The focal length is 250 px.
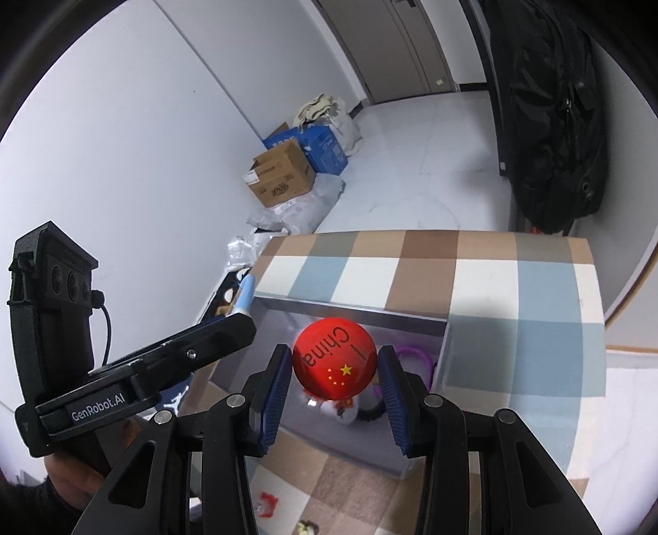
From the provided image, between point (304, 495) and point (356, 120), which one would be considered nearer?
point (304, 495)

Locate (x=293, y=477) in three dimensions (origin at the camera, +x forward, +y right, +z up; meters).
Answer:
(0.171, -0.037, -0.164)

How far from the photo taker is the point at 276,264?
0.353 meters

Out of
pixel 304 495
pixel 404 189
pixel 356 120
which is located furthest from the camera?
pixel 356 120

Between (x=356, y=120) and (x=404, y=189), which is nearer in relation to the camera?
(x=404, y=189)

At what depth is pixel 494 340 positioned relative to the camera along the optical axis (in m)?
0.170

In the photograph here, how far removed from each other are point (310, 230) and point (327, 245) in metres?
0.759

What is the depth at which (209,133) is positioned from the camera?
2.928 feet

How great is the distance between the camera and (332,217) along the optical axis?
3.598ft

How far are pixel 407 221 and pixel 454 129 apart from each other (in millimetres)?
827

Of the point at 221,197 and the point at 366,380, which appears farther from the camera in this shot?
the point at 221,197

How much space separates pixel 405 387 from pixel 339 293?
0.192 metres

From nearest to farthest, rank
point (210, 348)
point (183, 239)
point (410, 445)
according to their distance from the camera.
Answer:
point (410, 445)
point (210, 348)
point (183, 239)

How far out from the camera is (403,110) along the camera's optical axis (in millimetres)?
1601

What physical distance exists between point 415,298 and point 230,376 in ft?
0.618

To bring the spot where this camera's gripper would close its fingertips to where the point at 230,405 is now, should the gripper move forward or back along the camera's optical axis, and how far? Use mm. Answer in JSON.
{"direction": "back", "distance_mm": 58}

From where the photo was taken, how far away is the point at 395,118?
154.2 centimetres

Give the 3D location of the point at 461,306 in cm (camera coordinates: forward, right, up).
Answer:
(20.1, 10.9, -1.8)

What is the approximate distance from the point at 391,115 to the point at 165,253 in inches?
70.43

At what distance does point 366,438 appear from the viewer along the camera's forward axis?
0.169 m

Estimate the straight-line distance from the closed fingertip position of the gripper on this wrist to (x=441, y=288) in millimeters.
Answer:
137

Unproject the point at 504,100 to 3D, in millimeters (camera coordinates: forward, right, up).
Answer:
(242, 258, 284)

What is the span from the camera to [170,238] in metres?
0.848

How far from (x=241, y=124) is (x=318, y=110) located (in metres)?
0.409

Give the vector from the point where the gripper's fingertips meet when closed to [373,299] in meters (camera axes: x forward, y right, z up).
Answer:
(0.120, 0.036, 0.023)

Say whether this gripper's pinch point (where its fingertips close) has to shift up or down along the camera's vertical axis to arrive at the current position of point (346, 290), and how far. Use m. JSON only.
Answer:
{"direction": "up", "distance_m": 0.032}

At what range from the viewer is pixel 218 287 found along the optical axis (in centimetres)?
105.4
